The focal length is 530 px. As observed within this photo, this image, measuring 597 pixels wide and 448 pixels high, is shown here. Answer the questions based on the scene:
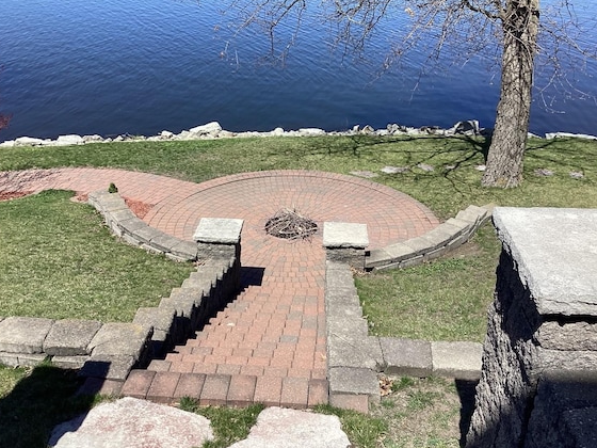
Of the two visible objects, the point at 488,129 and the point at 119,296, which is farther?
the point at 488,129

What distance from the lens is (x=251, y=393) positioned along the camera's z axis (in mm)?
4693

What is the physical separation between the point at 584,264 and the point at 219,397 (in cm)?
330

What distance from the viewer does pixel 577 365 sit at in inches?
93.7

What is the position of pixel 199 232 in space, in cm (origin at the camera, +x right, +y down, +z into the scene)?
(-159, 13, 849)

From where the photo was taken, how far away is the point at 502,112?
38.0ft

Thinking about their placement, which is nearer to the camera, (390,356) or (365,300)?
(390,356)

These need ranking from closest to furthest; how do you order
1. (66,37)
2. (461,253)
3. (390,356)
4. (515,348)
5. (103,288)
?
(515,348)
(390,356)
(103,288)
(461,253)
(66,37)

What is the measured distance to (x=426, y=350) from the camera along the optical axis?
5341 mm

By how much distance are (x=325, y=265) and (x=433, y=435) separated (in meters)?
4.56

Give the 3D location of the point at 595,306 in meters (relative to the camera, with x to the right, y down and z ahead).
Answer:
(1.23, 0.34, 2.21)

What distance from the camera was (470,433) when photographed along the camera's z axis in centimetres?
337

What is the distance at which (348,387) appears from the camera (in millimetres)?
4800

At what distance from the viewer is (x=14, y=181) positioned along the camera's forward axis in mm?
13182

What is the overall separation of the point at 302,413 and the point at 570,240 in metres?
2.81

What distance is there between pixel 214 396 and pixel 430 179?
9302mm

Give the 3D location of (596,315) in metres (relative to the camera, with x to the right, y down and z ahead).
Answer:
(1.25, 0.38, 2.24)

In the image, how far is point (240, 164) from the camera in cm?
1377

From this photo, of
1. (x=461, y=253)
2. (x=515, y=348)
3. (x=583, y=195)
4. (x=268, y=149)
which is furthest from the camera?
(x=268, y=149)

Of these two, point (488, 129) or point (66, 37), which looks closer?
point (488, 129)

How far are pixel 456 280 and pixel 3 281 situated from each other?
21.9 ft

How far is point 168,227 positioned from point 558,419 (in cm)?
916

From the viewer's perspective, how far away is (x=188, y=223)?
10813 millimetres
